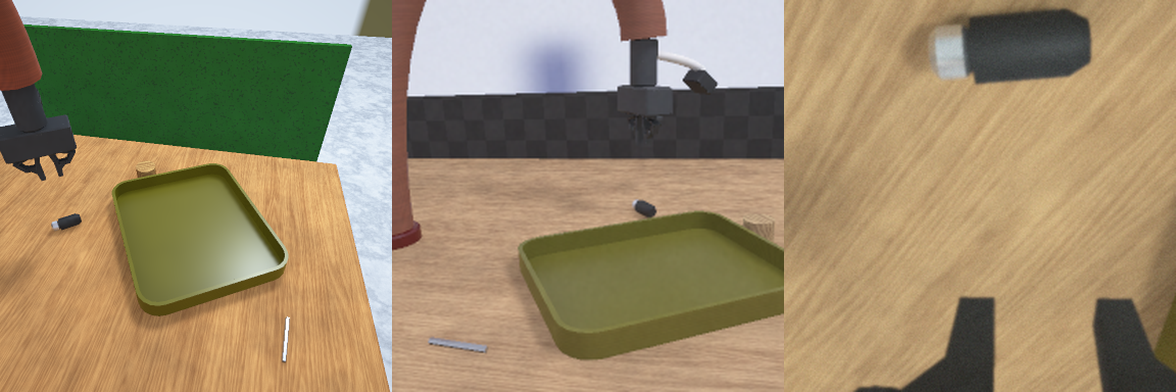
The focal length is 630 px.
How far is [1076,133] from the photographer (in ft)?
0.804

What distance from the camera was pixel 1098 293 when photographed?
309mm

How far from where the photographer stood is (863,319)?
32.4 cm

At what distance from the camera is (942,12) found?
0.212 meters

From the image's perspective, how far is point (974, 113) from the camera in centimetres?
23.9

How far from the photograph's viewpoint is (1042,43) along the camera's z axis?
0.643ft

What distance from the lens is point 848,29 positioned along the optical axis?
0.709 ft

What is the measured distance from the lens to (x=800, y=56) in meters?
0.223

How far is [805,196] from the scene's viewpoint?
26.8cm
